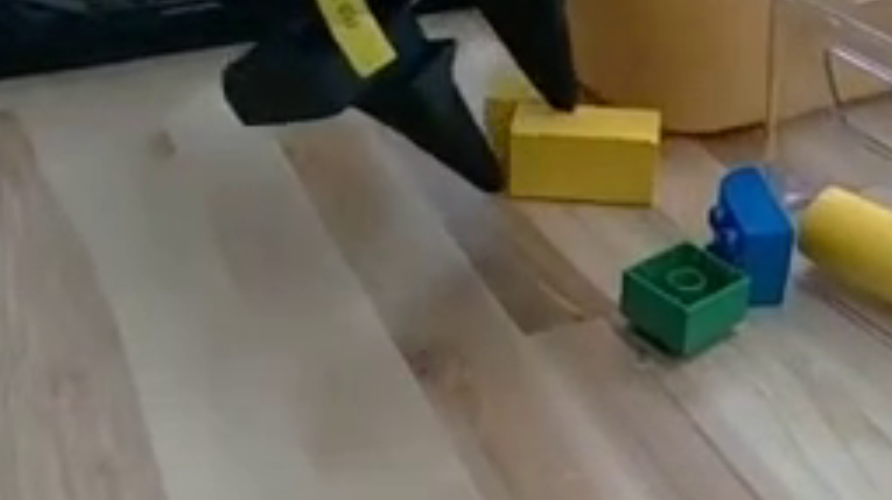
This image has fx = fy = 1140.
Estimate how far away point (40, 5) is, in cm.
55.1
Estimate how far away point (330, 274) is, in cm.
43.7
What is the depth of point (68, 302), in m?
0.419
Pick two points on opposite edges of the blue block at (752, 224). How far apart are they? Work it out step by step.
Real size ≈ 5.5 cm
Endpoints: (752, 166), (752, 305)
Apparent size = 305 − 166 = 139 px
